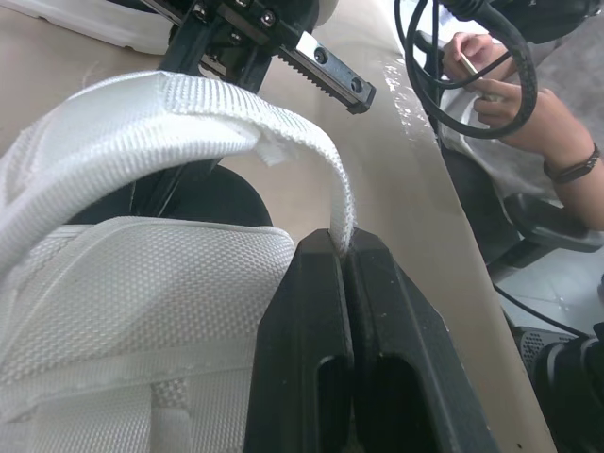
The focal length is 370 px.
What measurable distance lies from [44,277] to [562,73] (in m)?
0.895

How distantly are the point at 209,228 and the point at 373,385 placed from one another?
60 millimetres

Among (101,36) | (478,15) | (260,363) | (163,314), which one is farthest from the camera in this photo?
(101,36)

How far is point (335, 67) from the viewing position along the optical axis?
139 millimetres

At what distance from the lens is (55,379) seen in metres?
0.074

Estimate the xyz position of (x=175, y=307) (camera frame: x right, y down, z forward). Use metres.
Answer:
(-0.030, 0.019, 0.085)

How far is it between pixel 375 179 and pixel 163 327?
0.581ft

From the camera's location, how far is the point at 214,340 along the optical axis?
3.32 inches

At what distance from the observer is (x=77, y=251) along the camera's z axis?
0.279 feet

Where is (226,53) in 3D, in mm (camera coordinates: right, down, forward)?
(-30, -64, 140)

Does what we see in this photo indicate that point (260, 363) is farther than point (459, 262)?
No

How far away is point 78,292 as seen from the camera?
0.267ft

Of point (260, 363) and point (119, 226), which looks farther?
point (119, 226)

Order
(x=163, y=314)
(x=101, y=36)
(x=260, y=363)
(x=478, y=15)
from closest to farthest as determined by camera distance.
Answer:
(x=260, y=363) < (x=163, y=314) < (x=478, y=15) < (x=101, y=36)

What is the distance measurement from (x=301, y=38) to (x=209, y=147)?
0.269 feet

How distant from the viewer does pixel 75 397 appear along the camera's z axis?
7.4 centimetres

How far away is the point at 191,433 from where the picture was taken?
0.076 meters

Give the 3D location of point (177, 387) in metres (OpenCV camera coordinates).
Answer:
(-0.027, 0.035, 0.080)

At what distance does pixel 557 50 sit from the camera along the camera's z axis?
0.722 metres

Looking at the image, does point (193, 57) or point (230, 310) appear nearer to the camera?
point (230, 310)

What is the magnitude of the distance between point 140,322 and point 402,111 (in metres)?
0.265

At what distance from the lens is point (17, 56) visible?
0.180m
